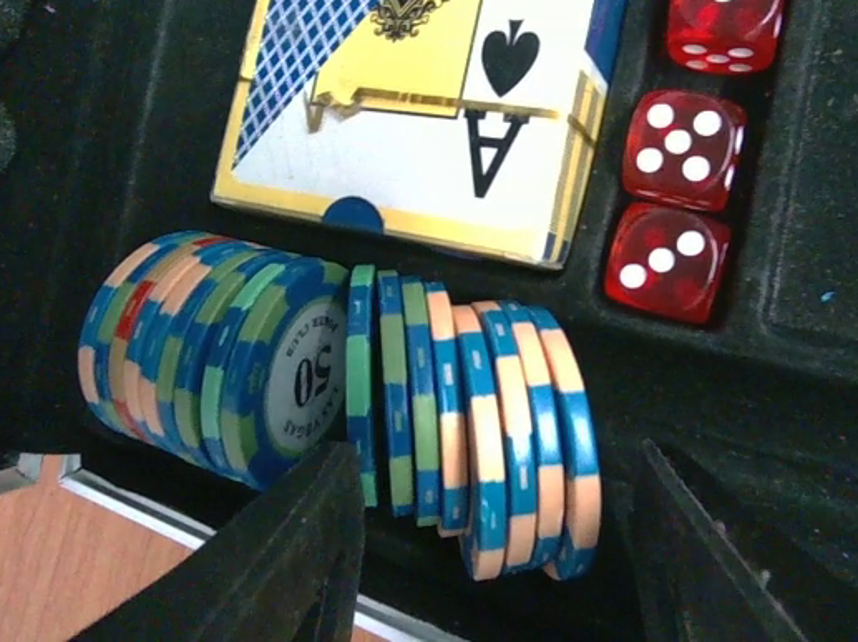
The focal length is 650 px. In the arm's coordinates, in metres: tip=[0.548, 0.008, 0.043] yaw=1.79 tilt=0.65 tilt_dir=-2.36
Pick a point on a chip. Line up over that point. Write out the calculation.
Chip: pixel (482, 541)
Going straight down, the gripper lands at: (495, 483)
Offset right in the image ~ 0.003 m
Offset up in the image ~ -0.004 m
Image right, in the arm's axes = (cos(yaw), sin(yaw)) = (cos(1.79), sin(1.79)) = (-0.217, 0.976)
Image up, in the arm's axes = (-sin(yaw), cos(yaw)) = (-0.976, -0.217)
Move = offset right * image right + offset up * image up = 0.003 * (-0.217, 0.976) + (-0.004) * (-0.976, -0.217) = (0.003, 0.004) m
Target = tip + move = (0.548, 0.008) + (0.003, 0.004) = (0.551, 0.012) m
Length of the move = sqrt(0.003**2 + 0.004**2) = 0.005 m
Already lined up (within 0.02 m)? 0.005 < 0.02, so yes
